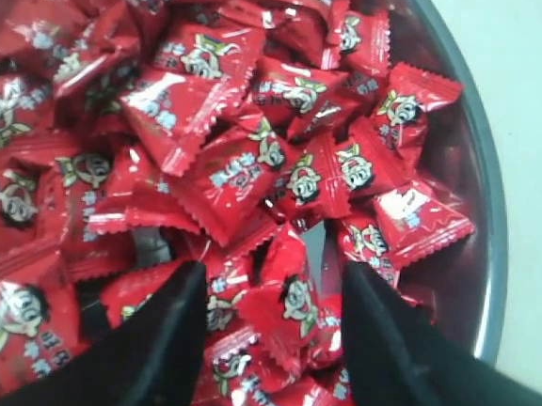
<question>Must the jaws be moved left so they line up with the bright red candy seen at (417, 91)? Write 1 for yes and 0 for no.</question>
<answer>0</answer>
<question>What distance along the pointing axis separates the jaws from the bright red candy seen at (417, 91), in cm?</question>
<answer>Roughly 6.1 cm.</answer>
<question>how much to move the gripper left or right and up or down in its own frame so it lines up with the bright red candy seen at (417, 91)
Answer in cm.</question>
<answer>Right by 5.0 cm / up by 4.0 cm.</answer>
